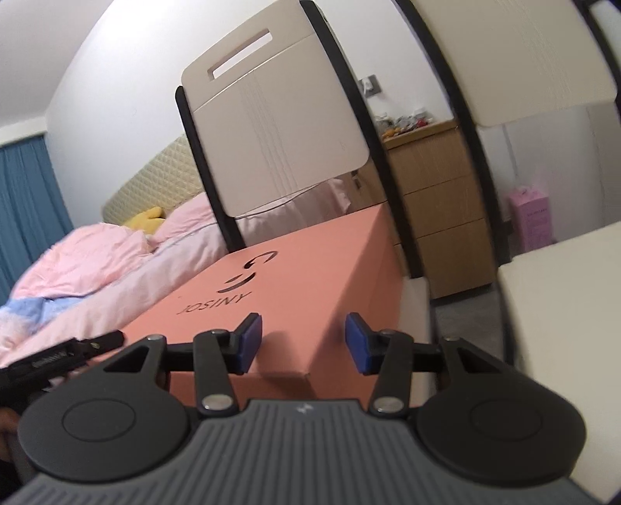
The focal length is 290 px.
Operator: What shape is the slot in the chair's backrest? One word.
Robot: Rectangular
Operator: How far from the camera would you say the surface at column 454, row 332 is? Use inches. No need to be exact. Just the number.
Robot: 30
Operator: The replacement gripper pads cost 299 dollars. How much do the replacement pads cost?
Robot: The replacement pads cost 299 dollars.
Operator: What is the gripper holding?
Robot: The gripper doesn't appear to be holding anything; its fingers are open.
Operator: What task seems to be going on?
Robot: Handling a box
Operator: Please tell me the depth of the wooden dresser @ column 438, row 201 as seen from the camera. Use inches. No need to be exact. Just the number.
Robot: 30
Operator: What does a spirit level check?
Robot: A spirit level checks whether a surface is level or plumb.
Operator: From the camera, how far is the surface at column 269, row 12? Use inches. No need to be exact. Just the number.
Robot: 14
